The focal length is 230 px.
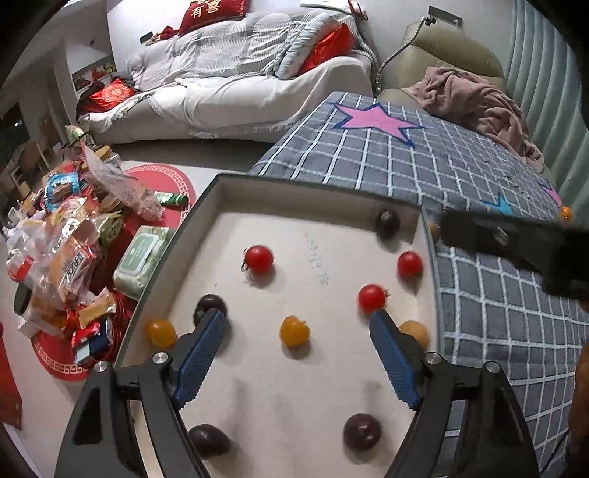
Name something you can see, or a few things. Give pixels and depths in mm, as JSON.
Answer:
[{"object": "tray", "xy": [225, 186], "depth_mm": 219}, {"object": "yellow tomato", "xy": [295, 331], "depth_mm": 141}]

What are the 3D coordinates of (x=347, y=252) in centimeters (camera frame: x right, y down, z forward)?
(4.5, 0.1, 19.8)

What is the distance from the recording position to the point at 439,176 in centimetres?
28.3

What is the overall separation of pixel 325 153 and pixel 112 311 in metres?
0.450

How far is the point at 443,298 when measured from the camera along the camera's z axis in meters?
0.172

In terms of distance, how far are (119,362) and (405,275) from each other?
232mm

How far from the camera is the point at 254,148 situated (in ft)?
4.093

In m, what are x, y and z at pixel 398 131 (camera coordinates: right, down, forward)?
(0.200, -0.235, 0.368)

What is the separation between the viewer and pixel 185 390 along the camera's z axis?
0.063 metres

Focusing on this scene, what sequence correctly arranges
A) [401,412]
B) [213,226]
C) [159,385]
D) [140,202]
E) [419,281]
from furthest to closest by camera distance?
[140,202], [213,226], [419,281], [401,412], [159,385]

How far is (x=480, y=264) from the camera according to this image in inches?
7.52

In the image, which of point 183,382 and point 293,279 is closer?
point 183,382

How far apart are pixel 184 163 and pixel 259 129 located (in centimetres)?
60.7

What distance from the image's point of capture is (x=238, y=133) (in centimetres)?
106.0

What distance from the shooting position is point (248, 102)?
89.9 centimetres

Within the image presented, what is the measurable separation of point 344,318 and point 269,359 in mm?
63

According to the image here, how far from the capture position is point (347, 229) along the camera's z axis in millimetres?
212

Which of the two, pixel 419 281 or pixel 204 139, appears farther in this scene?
pixel 204 139
